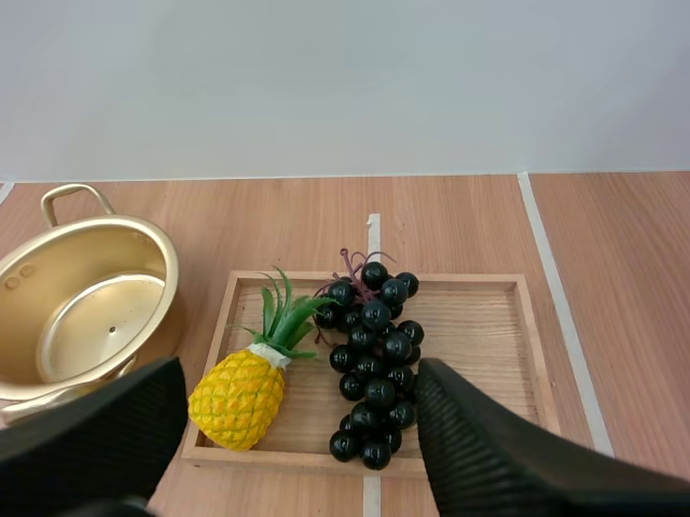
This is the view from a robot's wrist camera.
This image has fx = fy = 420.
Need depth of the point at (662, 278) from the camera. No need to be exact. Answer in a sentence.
The depth is 15 inches.
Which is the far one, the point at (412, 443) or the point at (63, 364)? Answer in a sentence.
The point at (63, 364) is more distant.
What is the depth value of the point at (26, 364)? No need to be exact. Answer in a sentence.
The camera is 13 inches from the point at (26, 364).
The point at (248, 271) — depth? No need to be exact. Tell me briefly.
Approximately 15 inches.
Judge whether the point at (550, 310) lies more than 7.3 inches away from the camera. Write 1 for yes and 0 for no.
1
